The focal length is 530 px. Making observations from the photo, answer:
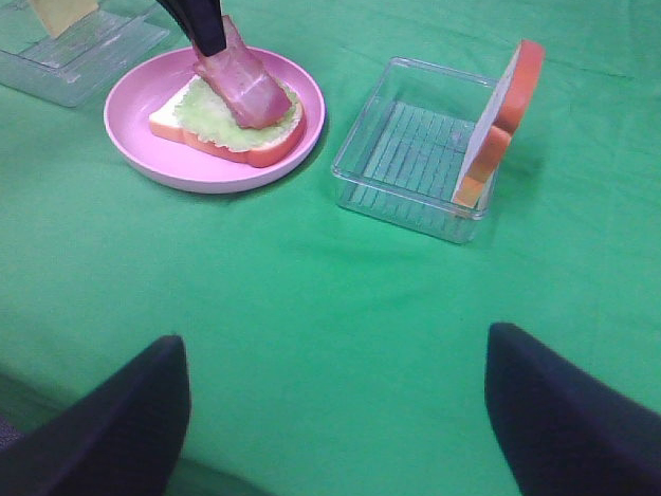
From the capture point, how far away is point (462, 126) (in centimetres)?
55.2

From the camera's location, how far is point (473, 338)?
39.5 centimetres

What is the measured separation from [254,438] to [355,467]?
0.066 metres

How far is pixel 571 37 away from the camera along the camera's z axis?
2.236 ft

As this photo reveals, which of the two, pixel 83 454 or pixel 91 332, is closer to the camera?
pixel 83 454

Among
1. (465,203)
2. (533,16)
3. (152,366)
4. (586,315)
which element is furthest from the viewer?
(533,16)

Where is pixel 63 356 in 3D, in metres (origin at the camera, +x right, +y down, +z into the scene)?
(-0.182, 0.074, 0.368)

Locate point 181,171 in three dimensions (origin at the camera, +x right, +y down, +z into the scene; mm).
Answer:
(-136, -70, 482)

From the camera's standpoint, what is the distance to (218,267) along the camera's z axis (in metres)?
0.421

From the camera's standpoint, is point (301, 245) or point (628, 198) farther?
point (628, 198)

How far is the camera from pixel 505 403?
0.111m

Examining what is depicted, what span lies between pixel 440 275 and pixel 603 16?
1.743ft

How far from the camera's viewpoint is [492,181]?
1.449 ft

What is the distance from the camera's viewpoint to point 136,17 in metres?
0.638

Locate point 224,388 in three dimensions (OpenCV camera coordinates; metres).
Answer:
(-0.071, 0.094, 0.361)

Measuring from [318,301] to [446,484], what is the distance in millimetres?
151

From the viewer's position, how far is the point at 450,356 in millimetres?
384

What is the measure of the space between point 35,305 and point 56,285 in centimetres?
2.0

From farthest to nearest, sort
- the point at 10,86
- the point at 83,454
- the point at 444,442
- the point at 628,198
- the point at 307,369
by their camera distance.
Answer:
the point at 10,86 → the point at 628,198 → the point at 307,369 → the point at 444,442 → the point at 83,454

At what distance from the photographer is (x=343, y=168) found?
0.460 metres

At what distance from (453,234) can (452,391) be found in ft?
0.445

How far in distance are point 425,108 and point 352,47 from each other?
0.456 ft
